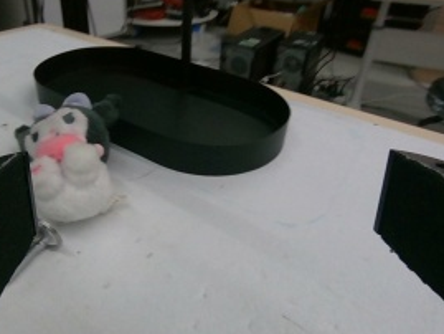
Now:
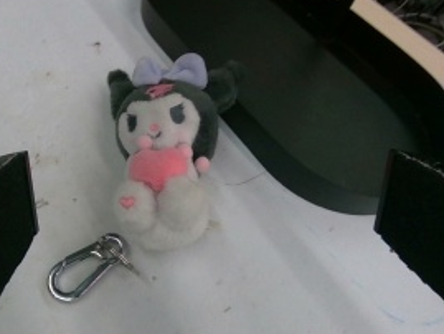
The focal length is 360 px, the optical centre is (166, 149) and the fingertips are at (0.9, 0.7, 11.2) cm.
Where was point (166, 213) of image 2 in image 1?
[69, 169]
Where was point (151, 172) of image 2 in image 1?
[52, 148]
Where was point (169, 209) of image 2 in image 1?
[70, 163]
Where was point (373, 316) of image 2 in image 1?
[272, 228]
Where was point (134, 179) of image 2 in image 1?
[39, 156]
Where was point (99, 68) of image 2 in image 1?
[8, 137]
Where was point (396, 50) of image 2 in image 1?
[231, 77]
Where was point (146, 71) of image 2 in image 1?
[42, 110]
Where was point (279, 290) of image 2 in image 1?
[191, 232]
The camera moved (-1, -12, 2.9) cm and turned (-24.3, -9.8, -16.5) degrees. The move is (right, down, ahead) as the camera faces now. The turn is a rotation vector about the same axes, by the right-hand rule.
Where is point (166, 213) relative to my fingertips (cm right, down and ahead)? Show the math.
In image 1: (69, 169)
Lens distortion: small
Corrected for the turn = (69, 169) rotated by (24.3, 9.8, 16.5) degrees = (149, -8)
Shift in y = -8 - 213 = -221 px
Pixels from centre = -8 - 149 = -157 px
Depth = (focal length * move down - pixels from centre * move ahead) / shift = (360 * (-12) - (-157) * 2.9) / (-221) = (-4320 - (-455.3)) / (-221) = -3864.7 / (-221) = 17.5 cm
Right of the camera = (x - centre x) * depth / focal length = (166 - 166) * 17.5 / 360 = 0.0 cm
Down from the camera = (y - centre y) * depth / focal length = (213 - 149) * 17.5 / 360 = 3.1 cm
Offset = (right, down, depth) - fingertips = (0.0, 3.1, 17.5) - (0.9, 0.7, 11.2) = (-0.9, 2.4, 6.3) cm
Would closing now pinch that exact spot? no
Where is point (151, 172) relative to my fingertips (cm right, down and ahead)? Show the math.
In image 1: (52, 148)
Lens distortion: small
Corrected for the turn = (52, 148) rotated by (24.3, 9.8, 16.5) degrees = (136, -37)
Shift in y = -37 - 172 = -209 px
Pixels from centre = -37 - 149 = -186 px
Depth = (focal length * move down - pixels from centre * move ahead) / shift = (360 * (-12) - (-186) * 2.9) / (-209) = (-4320 - (-539.4)) / (-209) = -3780.6 / (-209) = 18.1 cm
Right of the camera = (x - centre x) * depth / focal length = (151 - 166) * 18.1 / 360 = -0.8 cm
Down from the camera = (y - centre y) * depth / focal length = (172 - 149) * 18.1 / 360 = 1.2 cm
Offset = (right, down, depth) - fingertips = (-0.8, 1.2, 18.1) - (0.9, 0.7, 11.2) = (-1.7, 0.5, 6.9) cm
Would closing now pinch that exact spot? no
